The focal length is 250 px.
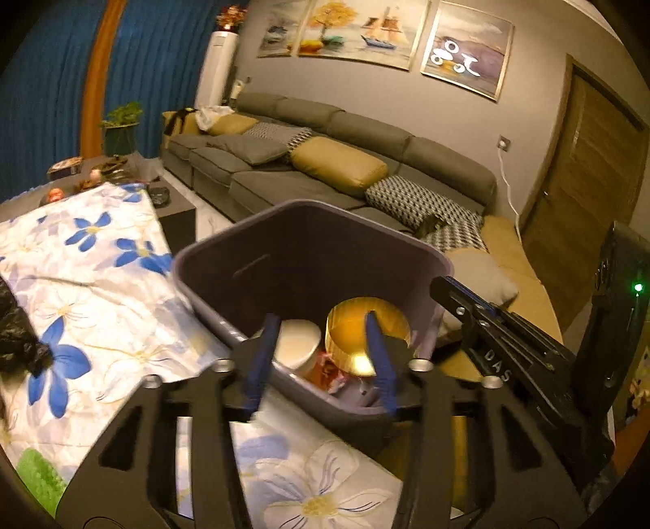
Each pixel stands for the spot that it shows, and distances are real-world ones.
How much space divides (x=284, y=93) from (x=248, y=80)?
2.341 ft

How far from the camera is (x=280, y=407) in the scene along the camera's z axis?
0.159 meters

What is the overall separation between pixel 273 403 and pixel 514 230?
1.519 meters

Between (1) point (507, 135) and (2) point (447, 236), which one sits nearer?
(2) point (447, 236)

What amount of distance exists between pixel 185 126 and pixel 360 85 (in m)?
1.699

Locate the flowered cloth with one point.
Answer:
[94, 285]

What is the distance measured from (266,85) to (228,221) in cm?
177.9

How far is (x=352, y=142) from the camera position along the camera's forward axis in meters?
1.660

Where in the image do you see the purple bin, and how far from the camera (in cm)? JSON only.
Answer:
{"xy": [244, 261], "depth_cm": 29.0}

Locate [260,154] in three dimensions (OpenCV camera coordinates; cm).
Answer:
(-41.3, -70.0, 151.3)

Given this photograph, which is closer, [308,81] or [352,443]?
[352,443]

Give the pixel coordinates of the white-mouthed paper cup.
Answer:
(299, 342)

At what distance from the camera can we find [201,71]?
7.063ft

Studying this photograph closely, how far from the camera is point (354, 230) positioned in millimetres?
325

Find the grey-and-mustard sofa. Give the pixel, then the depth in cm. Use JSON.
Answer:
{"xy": [284, 186], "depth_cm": 130.6}

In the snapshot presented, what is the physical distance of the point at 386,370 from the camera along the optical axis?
0.263 ft

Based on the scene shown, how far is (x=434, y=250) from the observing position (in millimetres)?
277

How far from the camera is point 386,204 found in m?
1.299

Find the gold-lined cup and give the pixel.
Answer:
(358, 326)

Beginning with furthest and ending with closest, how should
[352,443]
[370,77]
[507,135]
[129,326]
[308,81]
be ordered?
[308,81], [370,77], [507,135], [129,326], [352,443]

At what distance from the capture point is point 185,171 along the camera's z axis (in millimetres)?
1747

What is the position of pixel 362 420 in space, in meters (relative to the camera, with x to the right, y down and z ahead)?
(0.023, 0.093, 0.120)
